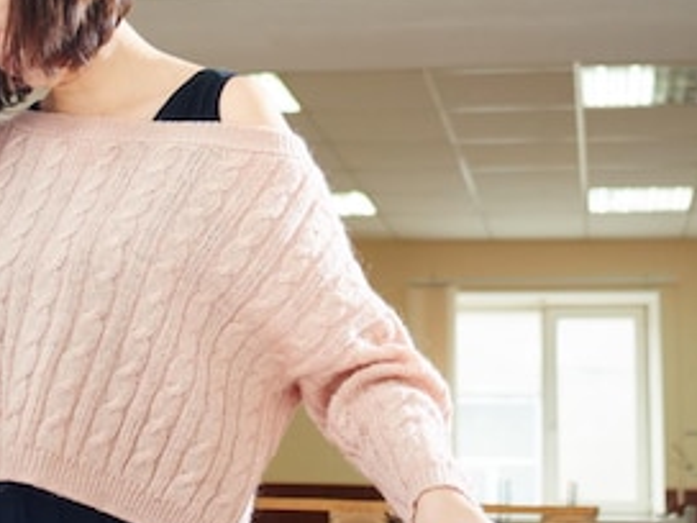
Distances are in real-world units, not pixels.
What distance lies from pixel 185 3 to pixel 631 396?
7616mm

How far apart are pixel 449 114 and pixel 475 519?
6585 mm

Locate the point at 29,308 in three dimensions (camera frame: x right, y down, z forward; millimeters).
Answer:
(-275, 41, 1211)

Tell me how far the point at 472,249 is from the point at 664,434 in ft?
6.74

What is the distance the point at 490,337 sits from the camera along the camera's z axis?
1183 cm

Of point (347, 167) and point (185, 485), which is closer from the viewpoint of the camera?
point (185, 485)

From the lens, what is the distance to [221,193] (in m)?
1.25

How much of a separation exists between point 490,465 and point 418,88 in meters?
5.32

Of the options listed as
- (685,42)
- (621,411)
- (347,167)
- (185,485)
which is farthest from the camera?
(621,411)

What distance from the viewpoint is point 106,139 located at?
1.30 metres

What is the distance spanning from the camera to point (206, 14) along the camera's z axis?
188 inches

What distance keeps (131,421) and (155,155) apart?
9.6 inches

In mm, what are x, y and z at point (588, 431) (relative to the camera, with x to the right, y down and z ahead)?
(1922, 1364, 11478)

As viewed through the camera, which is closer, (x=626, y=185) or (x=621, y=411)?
(x=626, y=185)

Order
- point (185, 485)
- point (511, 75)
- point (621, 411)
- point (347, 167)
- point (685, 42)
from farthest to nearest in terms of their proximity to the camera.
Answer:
point (621, 411)
point (347, 167)
point (511, 75)
point (685, 42)
point (185, 485)

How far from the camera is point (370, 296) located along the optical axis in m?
1.24

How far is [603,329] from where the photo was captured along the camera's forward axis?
459 inches

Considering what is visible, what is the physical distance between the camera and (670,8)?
4.61m

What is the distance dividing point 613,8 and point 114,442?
373 centimetres

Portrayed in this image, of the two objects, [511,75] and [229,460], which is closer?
[229,460]

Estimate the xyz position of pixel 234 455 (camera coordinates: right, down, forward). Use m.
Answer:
(-0.10, 0.17, 1.23)

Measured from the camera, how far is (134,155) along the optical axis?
1.28 metres

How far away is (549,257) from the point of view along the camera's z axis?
1129cm
